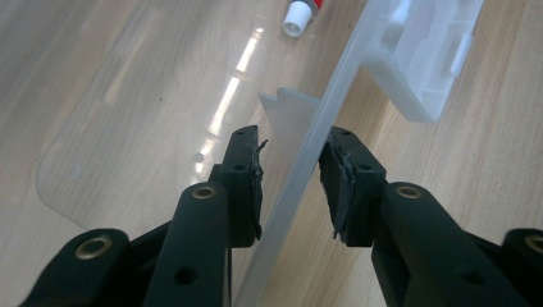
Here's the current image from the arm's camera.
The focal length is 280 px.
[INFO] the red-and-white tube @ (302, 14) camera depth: 170 mm
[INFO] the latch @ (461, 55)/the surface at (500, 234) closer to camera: the latch @ (461, 55)
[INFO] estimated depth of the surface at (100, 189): 181 mm
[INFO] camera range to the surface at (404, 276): 66 mm
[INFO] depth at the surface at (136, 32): 210 mm
